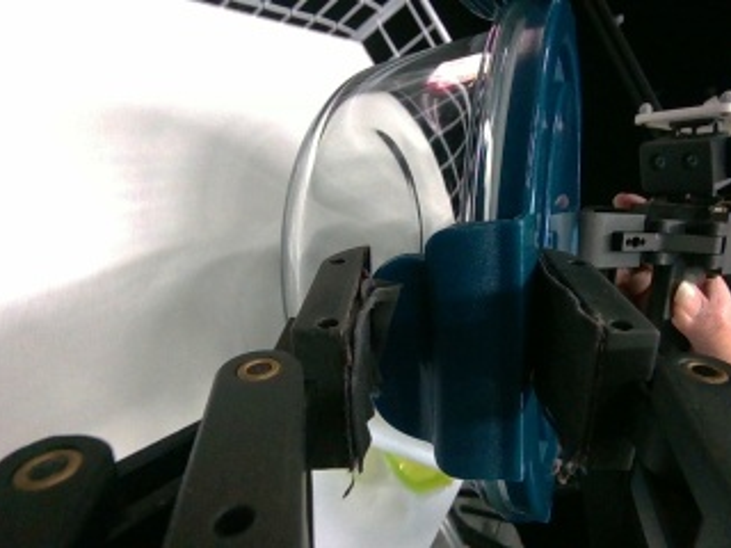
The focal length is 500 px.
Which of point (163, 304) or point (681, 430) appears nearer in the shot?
point (681, 430)

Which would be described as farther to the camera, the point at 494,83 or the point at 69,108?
the point at 69,108

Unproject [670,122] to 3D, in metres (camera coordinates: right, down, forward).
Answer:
(0.174, -0.087, 0.268)

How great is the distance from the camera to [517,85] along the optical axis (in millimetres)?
106

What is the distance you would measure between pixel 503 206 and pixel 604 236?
0.122 m

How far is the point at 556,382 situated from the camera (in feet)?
0.278

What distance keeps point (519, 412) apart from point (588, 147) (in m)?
1.148

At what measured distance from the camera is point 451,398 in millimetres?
97

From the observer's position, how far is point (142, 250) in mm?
367

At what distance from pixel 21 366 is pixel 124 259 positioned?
0.095 metres

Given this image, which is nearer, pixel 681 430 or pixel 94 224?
pixel 681 430

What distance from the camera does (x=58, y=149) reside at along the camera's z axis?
338 mm

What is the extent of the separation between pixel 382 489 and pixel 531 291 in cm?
41.2

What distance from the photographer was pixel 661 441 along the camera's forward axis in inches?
2.48

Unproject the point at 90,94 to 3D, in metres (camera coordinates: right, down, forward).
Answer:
(-0.187, -0.122, 0.353)

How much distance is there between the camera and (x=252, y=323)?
1.351 ft

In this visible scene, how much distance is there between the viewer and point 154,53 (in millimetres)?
384
